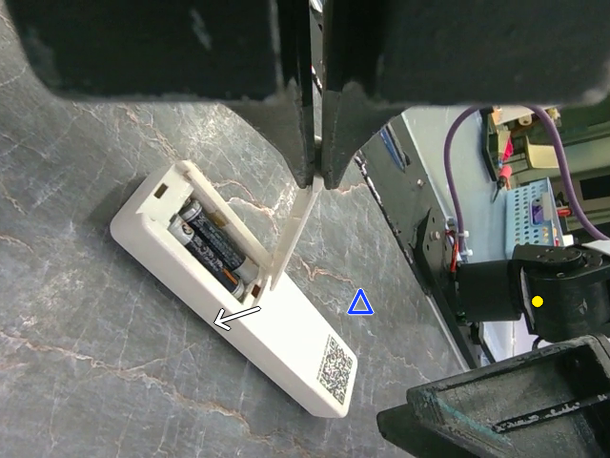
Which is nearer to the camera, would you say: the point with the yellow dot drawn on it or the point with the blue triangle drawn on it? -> The point with the blue triangle drawn on it
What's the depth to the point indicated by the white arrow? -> Approx. 0.166 meters
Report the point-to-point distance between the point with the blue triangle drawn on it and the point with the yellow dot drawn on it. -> Approx. 0.188 meters
